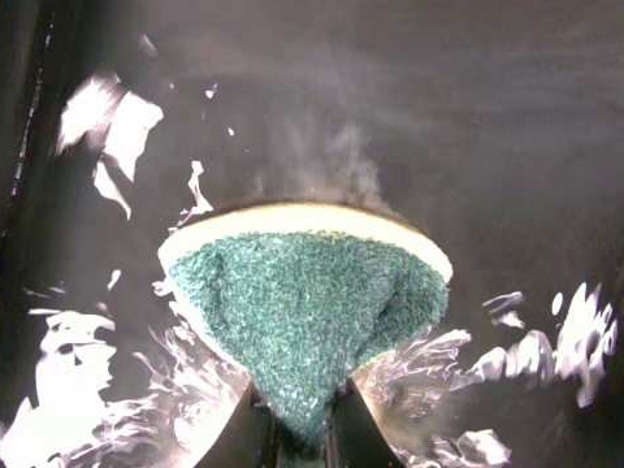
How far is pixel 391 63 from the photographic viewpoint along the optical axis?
0.319 ft

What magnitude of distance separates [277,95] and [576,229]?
7.8cm

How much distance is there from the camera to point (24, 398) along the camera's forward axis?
0.101 metres

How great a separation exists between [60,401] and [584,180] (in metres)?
0.137

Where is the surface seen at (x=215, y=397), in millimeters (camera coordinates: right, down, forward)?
(-23, 39, 100)

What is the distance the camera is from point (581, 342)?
0.104 metres

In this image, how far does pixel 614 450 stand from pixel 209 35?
0.141m

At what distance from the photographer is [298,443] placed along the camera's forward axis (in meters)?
0.079

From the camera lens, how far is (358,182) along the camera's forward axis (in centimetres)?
9.8

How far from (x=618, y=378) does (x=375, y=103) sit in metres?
0.090

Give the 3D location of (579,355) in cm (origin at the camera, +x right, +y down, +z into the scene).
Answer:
(6.6, 3.0, 10.4)

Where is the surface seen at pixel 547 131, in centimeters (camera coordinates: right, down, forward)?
(5.5, -2.4, 9.9)

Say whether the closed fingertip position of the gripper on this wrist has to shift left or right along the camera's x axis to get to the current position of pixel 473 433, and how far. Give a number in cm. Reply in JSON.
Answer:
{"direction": "right", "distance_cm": 4.3}

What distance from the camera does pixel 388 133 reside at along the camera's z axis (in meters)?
0.098

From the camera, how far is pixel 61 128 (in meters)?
0.096

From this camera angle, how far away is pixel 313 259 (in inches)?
3.14

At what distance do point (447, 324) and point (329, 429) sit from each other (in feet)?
0.140

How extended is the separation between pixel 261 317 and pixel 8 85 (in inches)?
2.80

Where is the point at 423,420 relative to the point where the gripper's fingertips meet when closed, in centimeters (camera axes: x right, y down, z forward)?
(3.0, 1.2, 0.9)

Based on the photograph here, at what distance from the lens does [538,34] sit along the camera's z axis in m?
0.097

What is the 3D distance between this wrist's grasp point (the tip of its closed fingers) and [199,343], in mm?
26
